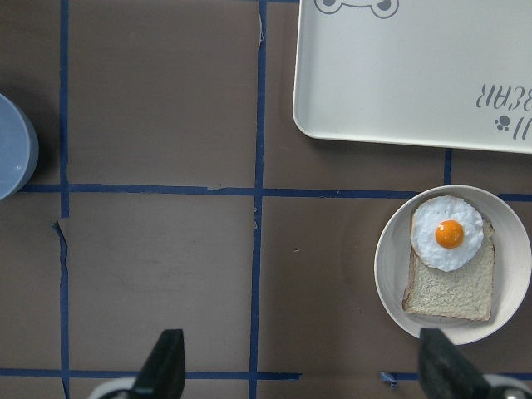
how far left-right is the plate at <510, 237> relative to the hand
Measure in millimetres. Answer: 285 mm to the right
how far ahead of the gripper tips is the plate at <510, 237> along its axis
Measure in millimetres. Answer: 317 mm
